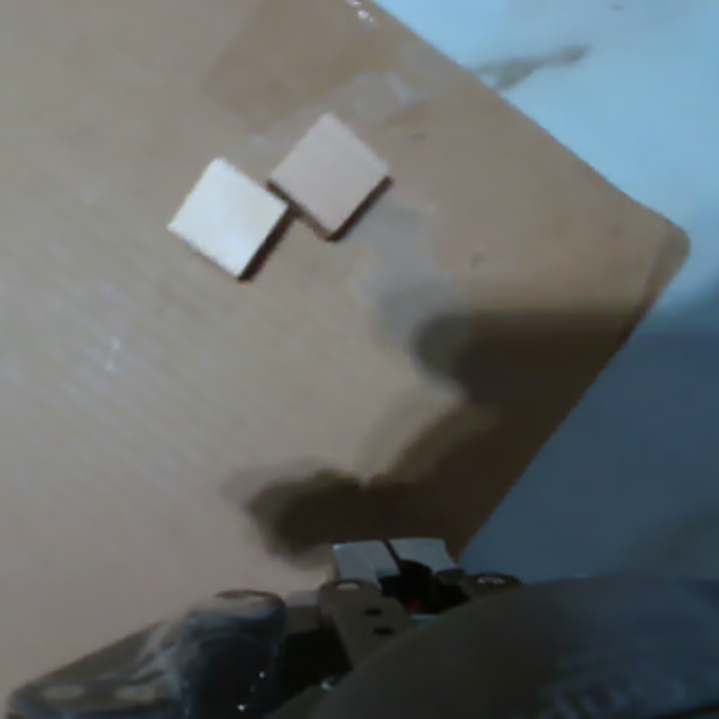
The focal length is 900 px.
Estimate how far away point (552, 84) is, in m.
0.339
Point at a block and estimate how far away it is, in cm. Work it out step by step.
Location: (228, 218)
Edges: (192, 192), (264, 242)
Span in the image = √((264 − 192)² + (242 − 192)²) = 88 px
Actual span ≈ 3.0 cm
Depth = focal length × actual span ÷ span in the image = 900 × 3.0 ÷ 88 = 30.7 cm
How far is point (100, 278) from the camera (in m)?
0.339
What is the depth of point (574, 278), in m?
0.339
